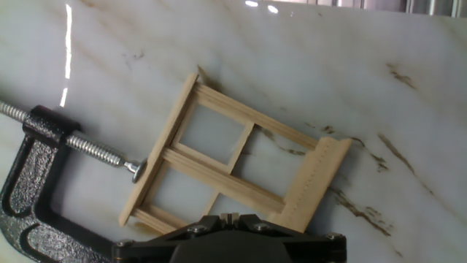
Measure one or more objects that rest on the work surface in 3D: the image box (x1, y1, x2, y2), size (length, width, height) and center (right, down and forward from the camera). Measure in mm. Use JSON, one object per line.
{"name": "wooden frame", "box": [119, 74, 352, 234], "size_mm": [151, 141, 24], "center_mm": [-1, 43, 292]}

